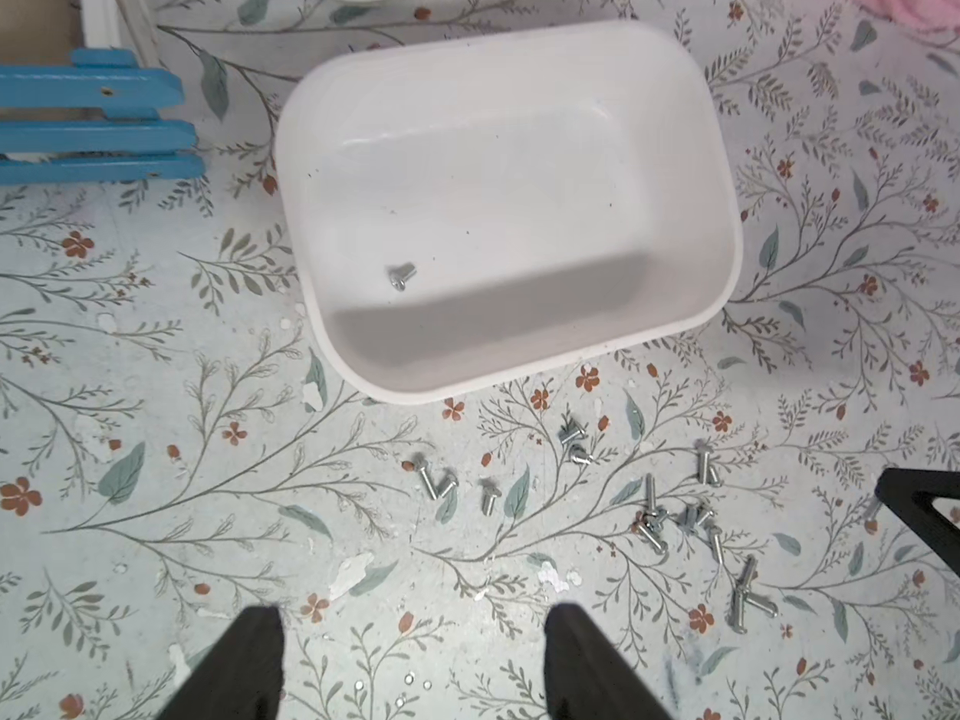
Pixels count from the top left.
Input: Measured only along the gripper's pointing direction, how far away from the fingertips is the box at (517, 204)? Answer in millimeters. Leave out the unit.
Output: 264
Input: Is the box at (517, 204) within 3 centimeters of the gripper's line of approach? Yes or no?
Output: No.
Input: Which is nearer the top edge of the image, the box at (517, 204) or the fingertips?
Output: The box at (517, 204).
